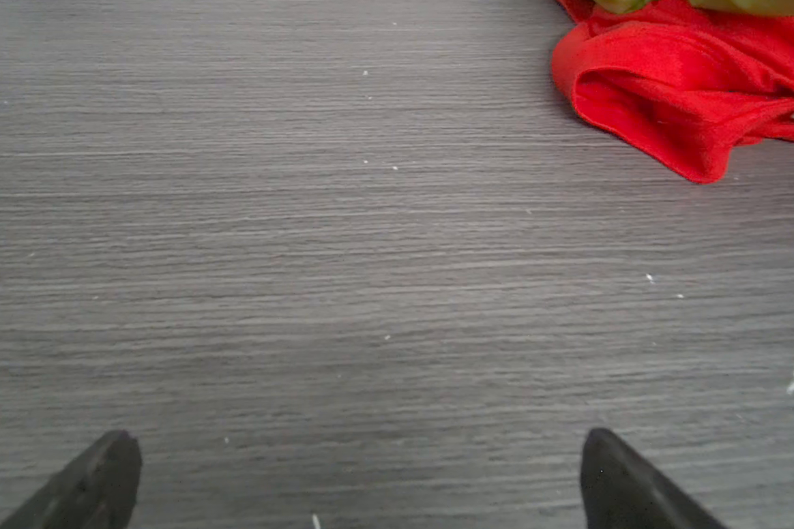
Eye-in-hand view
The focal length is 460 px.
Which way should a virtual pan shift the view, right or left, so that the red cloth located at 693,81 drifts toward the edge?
left
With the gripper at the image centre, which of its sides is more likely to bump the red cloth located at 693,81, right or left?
right
